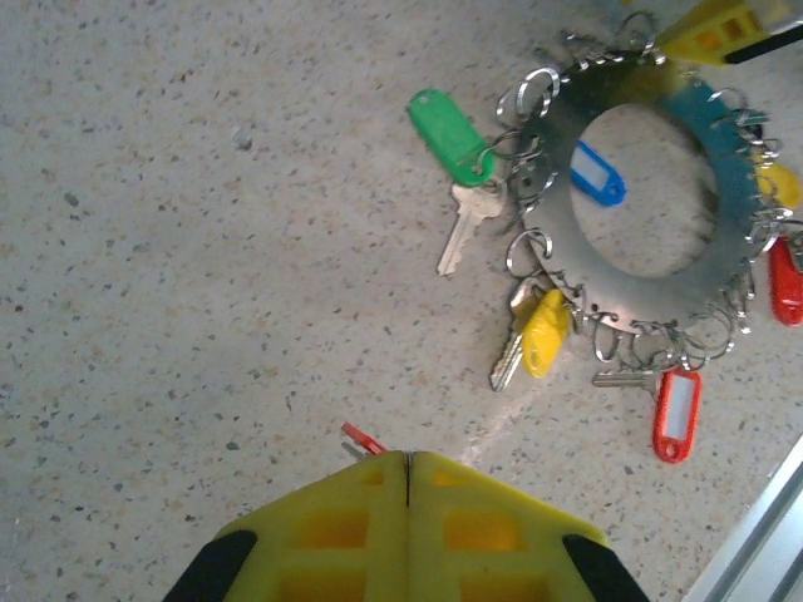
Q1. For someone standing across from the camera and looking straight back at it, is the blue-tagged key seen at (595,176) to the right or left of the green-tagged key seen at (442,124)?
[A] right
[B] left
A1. B

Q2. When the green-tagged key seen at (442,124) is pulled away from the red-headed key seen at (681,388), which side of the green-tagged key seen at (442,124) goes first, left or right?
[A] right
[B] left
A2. B

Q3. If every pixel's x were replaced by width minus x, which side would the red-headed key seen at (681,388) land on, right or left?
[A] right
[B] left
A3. B

